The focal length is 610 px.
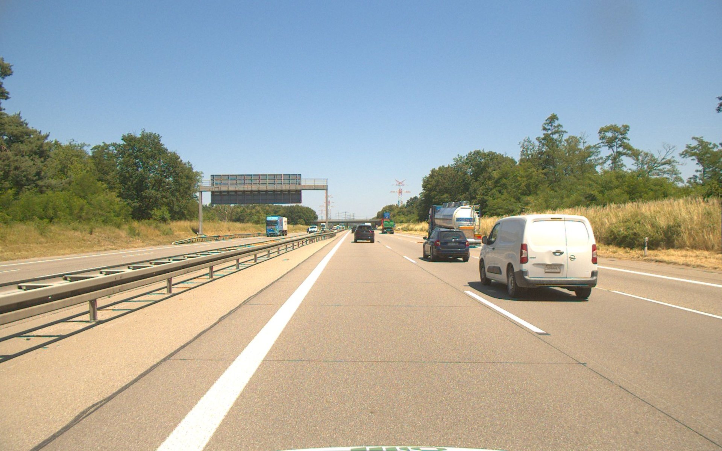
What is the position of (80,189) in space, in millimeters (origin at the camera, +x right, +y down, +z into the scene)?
(-35862, -3897, 76059)

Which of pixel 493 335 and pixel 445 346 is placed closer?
pixel 445 346

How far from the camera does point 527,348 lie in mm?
7773

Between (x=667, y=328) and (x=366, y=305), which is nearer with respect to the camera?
(x=667, y=328)

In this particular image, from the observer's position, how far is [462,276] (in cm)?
1971

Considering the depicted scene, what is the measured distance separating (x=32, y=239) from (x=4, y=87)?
770 inches

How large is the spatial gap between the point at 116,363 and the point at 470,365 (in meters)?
3.96

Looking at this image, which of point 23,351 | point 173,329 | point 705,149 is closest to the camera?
point 23,351

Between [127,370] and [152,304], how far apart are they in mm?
5755

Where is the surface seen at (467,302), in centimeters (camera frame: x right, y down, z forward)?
(211, 160, 1268)

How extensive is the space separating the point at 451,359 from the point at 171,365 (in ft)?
10.4

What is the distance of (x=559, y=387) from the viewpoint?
593 cm

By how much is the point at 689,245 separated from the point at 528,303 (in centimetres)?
2111

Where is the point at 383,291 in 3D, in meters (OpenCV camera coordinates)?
(0.40, 1.60, 14.54)

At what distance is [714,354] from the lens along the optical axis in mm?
7546

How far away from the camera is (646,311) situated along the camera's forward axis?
1141 centimetres

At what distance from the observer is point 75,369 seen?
21.3 ft

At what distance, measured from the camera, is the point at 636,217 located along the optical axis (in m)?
36.2

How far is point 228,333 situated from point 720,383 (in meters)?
6.14

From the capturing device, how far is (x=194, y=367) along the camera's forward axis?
263 inches

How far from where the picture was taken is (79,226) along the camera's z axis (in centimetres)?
5920

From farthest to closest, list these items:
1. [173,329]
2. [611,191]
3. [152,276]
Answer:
[611,191] → [152,276] → [173,329]

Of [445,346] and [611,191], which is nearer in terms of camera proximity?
[445,346]
